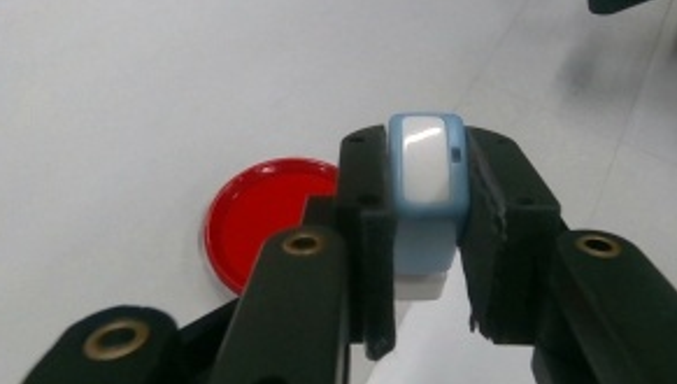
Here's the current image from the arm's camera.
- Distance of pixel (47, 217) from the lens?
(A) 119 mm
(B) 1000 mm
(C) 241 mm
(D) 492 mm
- C
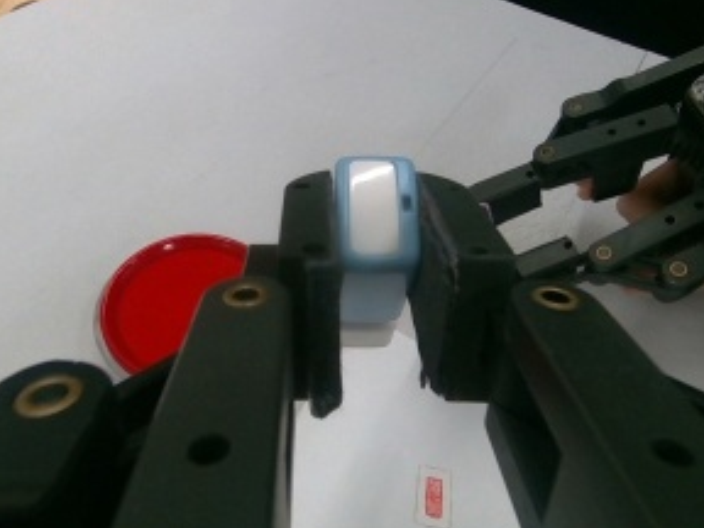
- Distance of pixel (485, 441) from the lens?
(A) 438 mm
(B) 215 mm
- B
